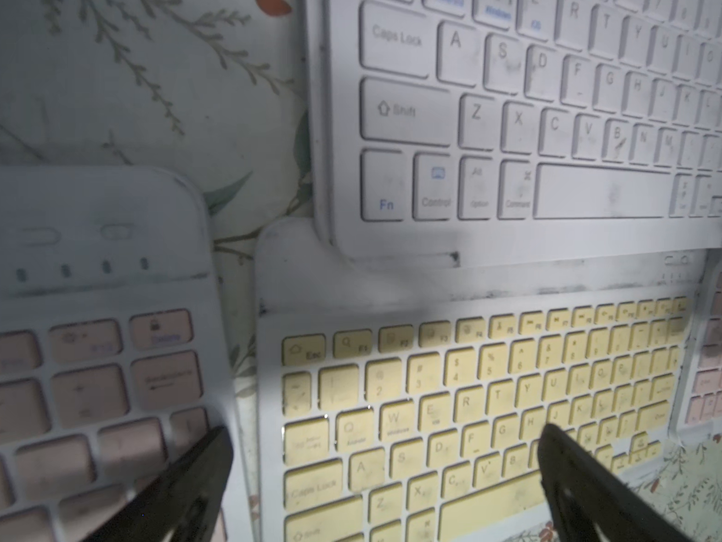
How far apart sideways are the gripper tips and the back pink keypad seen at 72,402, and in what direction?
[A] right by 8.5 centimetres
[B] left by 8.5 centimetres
[B] left by 8.5 centimetres

